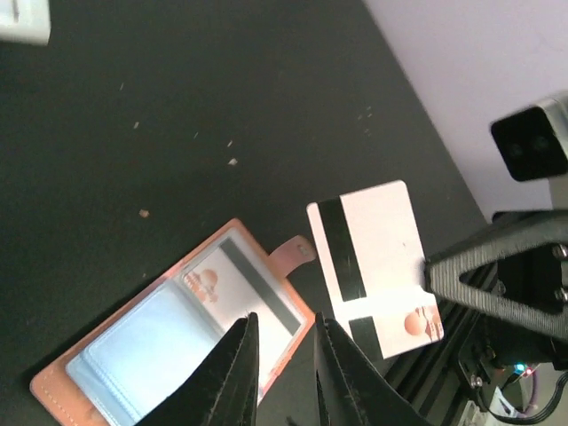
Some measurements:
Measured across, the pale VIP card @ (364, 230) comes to 0.051 m.
